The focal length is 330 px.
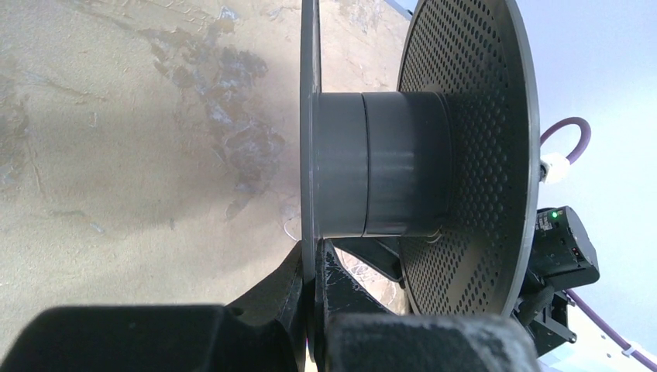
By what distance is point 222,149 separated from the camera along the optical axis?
310 mm

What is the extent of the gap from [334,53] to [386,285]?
38.2 cm

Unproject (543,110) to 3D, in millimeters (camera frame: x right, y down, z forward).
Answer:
(431, -161, 677)

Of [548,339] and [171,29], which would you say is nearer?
[171,29]

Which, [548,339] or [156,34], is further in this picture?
[548,339]

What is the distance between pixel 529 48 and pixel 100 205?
25.8 cm

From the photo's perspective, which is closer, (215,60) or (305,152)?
(305,152)

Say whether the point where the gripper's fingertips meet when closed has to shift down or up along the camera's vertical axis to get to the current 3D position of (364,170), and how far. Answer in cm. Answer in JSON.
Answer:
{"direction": "up", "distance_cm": 3.3}

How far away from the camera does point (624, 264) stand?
62.7 centimetres

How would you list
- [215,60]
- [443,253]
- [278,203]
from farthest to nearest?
[278,203] > [215,60] > [443,253]

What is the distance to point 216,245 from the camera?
301mm

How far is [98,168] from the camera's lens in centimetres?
22.6

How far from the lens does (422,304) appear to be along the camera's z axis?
17.0 cm

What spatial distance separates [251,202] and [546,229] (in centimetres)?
27.8

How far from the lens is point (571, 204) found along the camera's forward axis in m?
0.67

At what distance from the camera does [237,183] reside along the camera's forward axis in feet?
1.06

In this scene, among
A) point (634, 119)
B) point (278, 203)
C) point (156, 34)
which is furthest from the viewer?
point (634, 119)

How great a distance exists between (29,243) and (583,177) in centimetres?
81.4

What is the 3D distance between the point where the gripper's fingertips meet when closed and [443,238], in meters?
0.06

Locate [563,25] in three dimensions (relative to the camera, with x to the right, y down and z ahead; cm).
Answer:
(45.1, -32.1, 64.5)

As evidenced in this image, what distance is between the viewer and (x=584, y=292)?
0.67 meters

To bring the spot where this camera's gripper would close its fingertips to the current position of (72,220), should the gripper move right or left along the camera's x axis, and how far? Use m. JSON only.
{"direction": "left", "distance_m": 0.161}

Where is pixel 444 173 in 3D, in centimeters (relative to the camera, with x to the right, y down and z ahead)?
(4.7, -0.7, 14.0)

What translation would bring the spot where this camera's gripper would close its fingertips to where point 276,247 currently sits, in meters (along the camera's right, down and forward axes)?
(-0.055, 0.039, 0.216)

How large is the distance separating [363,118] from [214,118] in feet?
0.69

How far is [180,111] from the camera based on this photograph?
0.907 feet

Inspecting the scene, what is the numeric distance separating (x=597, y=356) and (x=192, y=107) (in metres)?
0.45
